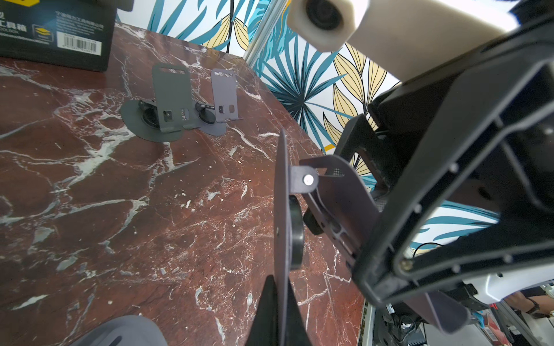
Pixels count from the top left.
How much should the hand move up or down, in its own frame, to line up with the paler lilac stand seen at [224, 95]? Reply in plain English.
The gripper's vertical error to the paler lilac stand seen at [224, 95], expressed in its own frame, is 0.045 meters up.
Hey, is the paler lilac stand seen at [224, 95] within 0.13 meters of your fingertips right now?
no
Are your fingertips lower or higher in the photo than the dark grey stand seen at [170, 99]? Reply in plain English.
In the photo, the fingertips appear lower than the dark grey stand seen at [170, 99].
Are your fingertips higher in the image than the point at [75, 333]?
Yes.
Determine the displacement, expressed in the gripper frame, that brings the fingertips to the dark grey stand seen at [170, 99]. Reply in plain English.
Travel 0.146 meters to the left, 0.051 meters up and 0.221 meters forward.
